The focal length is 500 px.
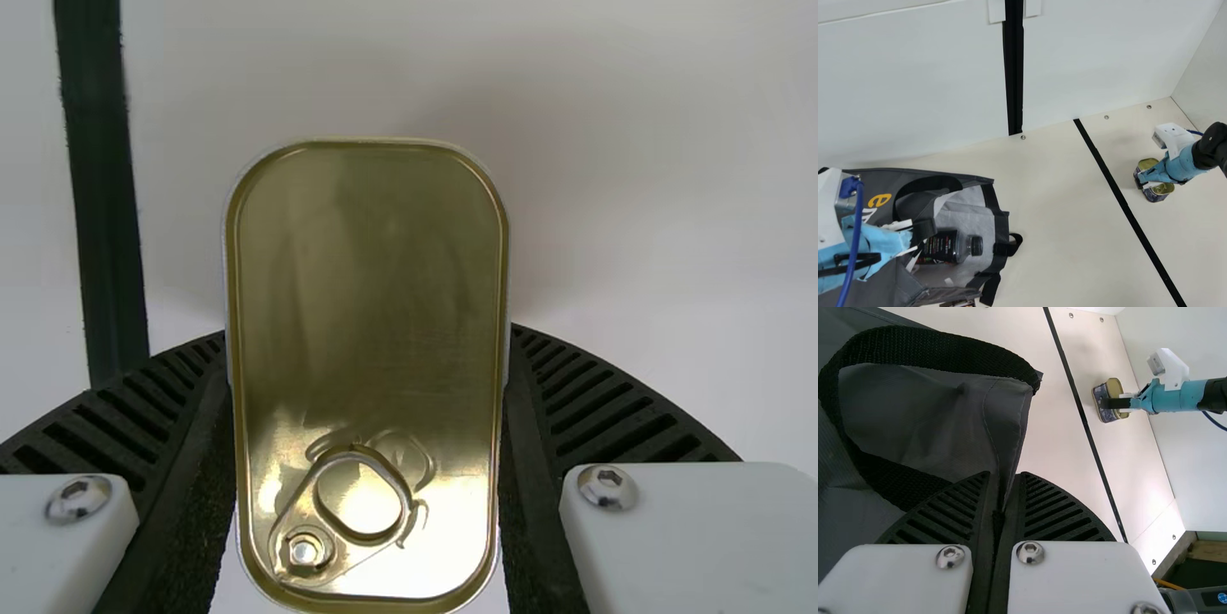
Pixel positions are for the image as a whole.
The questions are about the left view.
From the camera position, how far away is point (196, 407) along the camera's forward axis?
3.47 inches

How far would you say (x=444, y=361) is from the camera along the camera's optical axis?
3.69 inches

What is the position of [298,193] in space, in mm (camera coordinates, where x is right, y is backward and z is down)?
(-20, -90, -20)

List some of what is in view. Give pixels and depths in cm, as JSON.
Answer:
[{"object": "gold-lidded tin", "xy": [368, 295], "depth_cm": 9.3}]

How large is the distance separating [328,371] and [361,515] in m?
0.03

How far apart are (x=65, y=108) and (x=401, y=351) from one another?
0.13 m

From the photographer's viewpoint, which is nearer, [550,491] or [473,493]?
[550,491]

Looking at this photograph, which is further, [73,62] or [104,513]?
[73,62]

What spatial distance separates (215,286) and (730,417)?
16.2cm

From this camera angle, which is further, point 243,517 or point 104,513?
point 243,517

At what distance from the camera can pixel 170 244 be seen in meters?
0.15

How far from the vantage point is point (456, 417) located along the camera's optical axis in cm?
9.5

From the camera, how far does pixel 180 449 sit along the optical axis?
0.258 feet

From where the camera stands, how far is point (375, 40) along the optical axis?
5.51 inches

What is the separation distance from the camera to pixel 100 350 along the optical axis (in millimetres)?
153

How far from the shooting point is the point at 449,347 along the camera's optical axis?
0.09 metres

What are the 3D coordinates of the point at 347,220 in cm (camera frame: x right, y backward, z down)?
(-1.1, -9.1, -1.5)

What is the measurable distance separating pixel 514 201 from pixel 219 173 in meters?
0.09
